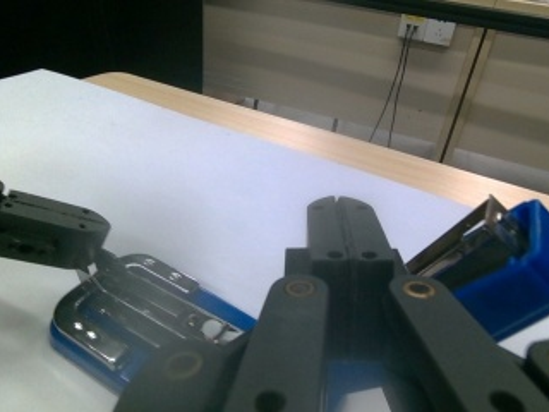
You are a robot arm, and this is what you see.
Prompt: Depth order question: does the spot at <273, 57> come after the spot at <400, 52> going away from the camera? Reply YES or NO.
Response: YES

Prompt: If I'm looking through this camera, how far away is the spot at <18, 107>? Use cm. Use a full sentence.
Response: The camera is separated from the spot at <18, 107> by 38.4 centimeters.

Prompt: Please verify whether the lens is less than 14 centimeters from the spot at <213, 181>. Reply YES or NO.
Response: NO

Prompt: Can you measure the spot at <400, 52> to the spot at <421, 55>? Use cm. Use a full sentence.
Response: As the crow flies, the spot at <400, 52> to the spot at <421, 55> is 6.9 centimeters.

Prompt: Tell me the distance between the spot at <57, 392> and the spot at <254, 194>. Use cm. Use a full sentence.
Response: The spot at <57, 392> and the spot at <254, 194> are 16.4 centimeters apart.

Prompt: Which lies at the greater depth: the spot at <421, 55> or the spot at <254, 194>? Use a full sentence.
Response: Between the spot at <421, 55> and the spot at <254, 194>, the one lying at greater depth is the spot at <421, 55>.

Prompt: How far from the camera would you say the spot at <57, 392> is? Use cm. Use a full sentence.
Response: The spot at <57, 392> has a depth from the camera of 16.0 centimeters.

